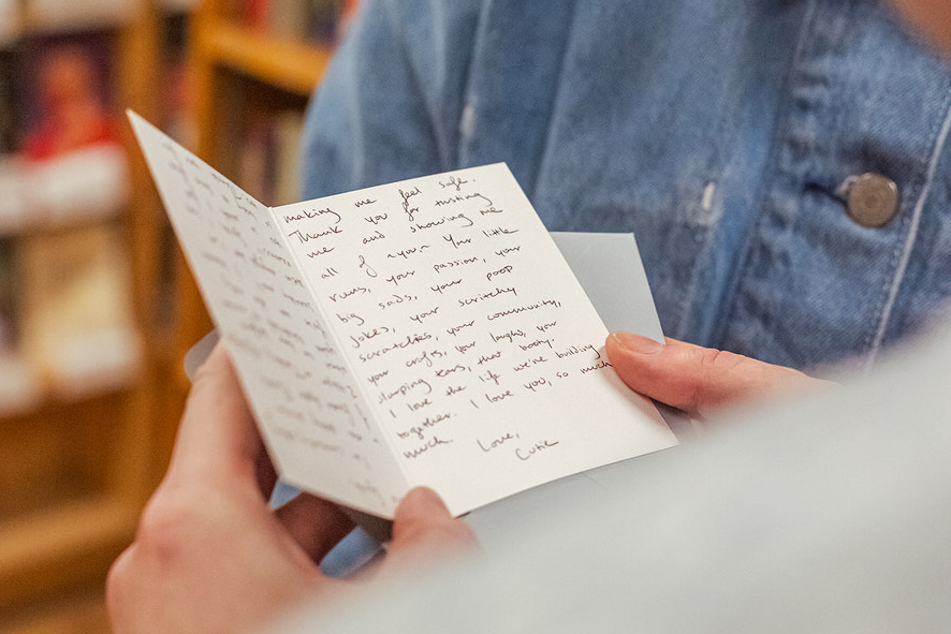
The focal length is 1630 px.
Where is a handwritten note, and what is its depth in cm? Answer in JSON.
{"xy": [407, 335], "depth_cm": 50.2}
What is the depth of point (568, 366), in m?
0.514
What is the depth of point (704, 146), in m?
0.607
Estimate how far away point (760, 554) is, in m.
0.304
